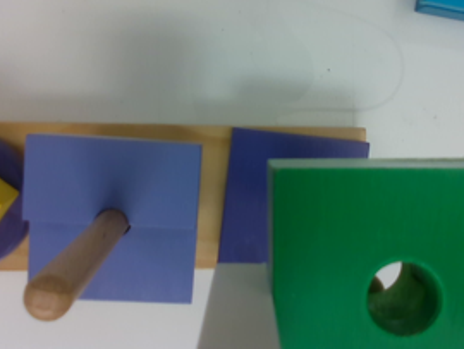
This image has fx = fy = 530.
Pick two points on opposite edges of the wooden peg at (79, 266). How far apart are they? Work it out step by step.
Actual size: about 1.3 cm
Edge pixels: (64, 251), (91, 278)
Apparent size = sqrt((91 - 64)^2 + (278 - 251)^2) = 38 px
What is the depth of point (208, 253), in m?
0.310
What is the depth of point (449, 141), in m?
0.337
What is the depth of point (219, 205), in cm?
30.9
